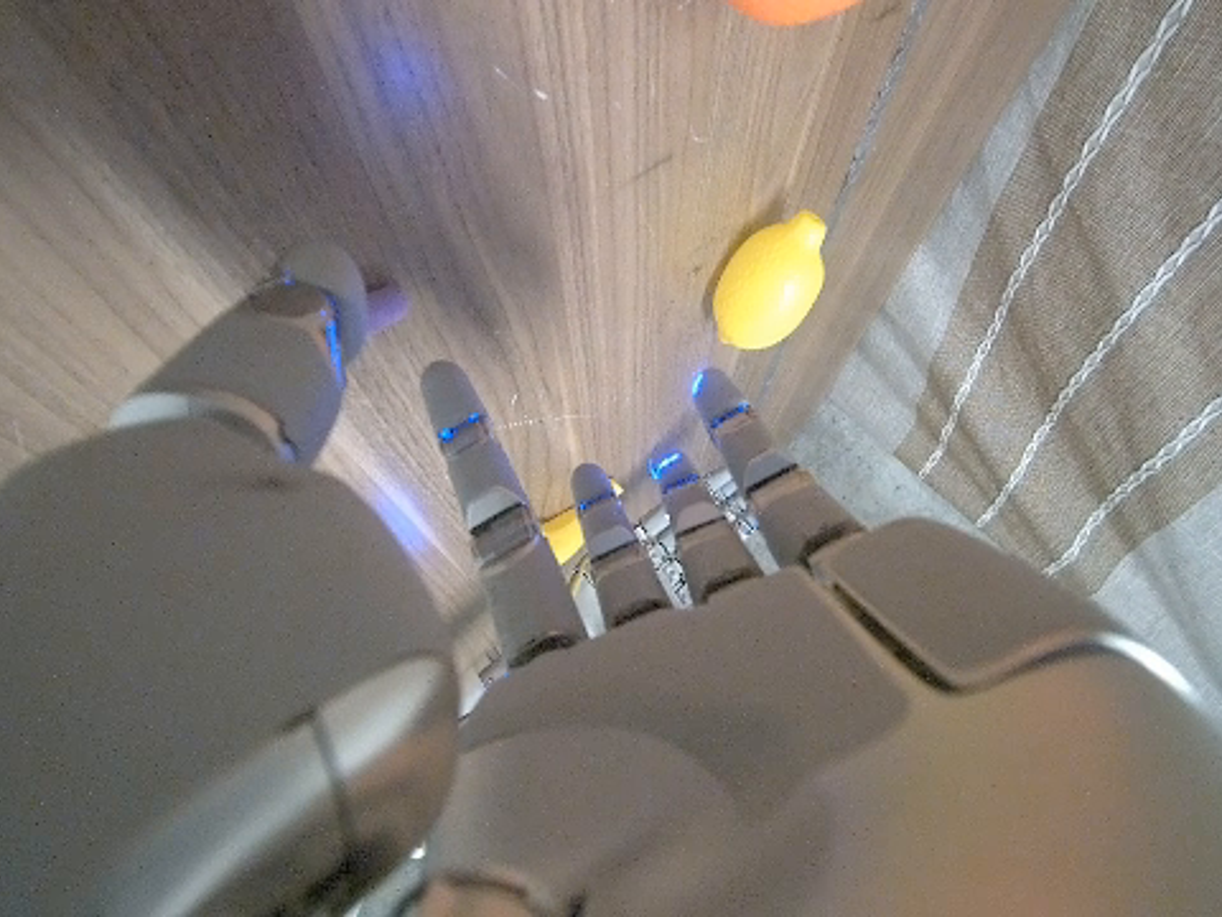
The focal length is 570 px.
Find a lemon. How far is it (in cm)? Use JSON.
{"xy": [770, 289], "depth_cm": 32.0}
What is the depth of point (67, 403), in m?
0.146
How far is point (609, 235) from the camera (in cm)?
25.0
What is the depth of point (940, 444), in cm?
81.4
